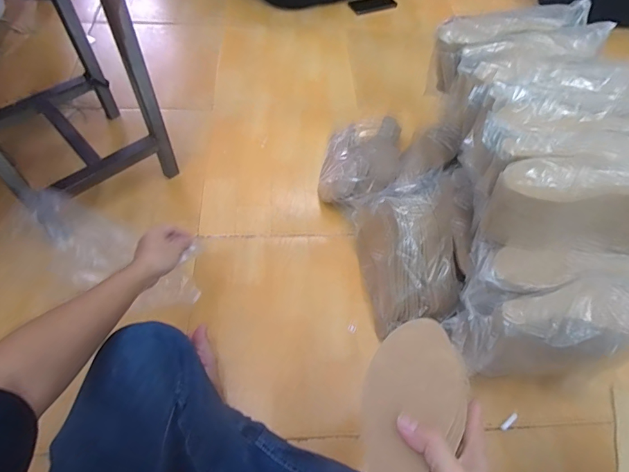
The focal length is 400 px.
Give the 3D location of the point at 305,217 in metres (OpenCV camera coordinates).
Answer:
(-0.021, -0.042, 0.919)

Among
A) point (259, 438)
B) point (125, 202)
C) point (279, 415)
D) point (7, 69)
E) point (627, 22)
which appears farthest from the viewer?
point (627, 22)

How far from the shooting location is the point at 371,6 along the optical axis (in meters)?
1.400

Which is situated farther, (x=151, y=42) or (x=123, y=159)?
(x=151, y=42)

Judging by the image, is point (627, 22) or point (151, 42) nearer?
point (151, 42)

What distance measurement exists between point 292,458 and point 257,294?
31.5 centimetres

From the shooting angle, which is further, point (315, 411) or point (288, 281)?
point (288, 281)

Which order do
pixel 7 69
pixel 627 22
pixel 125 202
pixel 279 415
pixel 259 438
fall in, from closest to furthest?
pixel 259 438 → pixel 279 415 → pixel 125 202 → pixel 7 69 → pixel 627 22

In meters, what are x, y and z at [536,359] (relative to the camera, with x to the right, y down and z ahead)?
(0.304, 0.169, 0.550)

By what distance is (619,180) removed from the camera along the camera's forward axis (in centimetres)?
51.0

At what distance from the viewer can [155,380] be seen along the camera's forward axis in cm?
49.2

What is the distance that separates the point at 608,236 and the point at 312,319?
0.505 meters

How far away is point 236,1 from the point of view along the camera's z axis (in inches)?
53.64

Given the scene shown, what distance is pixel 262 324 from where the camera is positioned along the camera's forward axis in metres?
0.767

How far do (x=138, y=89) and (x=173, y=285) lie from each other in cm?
36.5

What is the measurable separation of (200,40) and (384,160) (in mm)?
745

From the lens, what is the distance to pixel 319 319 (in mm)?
786

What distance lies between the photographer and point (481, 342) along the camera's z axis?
21.10 inches

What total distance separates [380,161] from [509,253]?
402 millimetres

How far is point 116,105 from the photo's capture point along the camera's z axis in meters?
1.032

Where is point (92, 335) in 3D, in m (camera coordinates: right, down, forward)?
(-0.251, 0.113, 0.450)

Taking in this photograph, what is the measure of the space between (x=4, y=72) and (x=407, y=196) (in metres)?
1.222

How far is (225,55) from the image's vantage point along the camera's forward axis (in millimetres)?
1208
